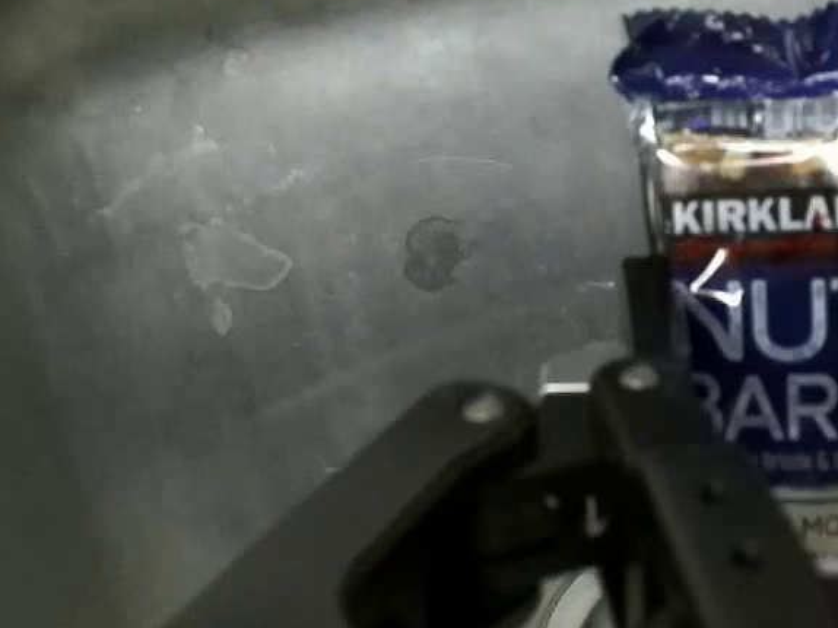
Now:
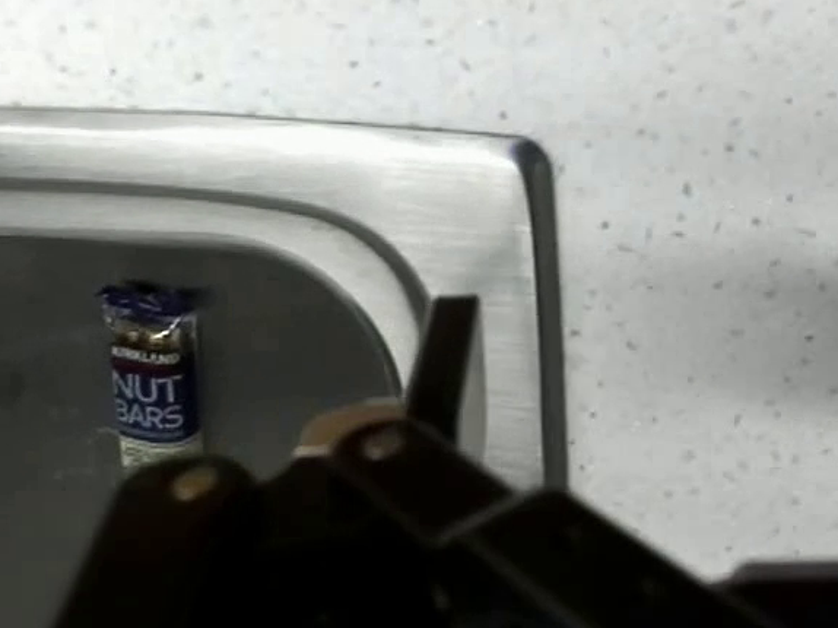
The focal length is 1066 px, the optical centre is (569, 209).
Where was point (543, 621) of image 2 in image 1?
on the gripper
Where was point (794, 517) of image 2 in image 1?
out of view
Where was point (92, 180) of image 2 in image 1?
out of view
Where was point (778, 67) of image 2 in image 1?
out of view
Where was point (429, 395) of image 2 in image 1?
on the gripper
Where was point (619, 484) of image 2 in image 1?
out of view
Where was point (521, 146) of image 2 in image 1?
out of view
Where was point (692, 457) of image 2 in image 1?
out of view
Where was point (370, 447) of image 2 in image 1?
on the gripper
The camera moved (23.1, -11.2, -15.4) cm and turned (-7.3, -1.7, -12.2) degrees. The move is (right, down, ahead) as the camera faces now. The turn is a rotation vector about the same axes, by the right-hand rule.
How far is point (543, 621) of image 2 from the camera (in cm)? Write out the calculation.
Match in image 1: it moves with the camera, so can't triangulate
Depth by eye ≈ 8.5 cm
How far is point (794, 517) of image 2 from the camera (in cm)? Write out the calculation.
Match in image 1: out of view, so can't triangulate
Depth by eye ≈ 30.3 cm
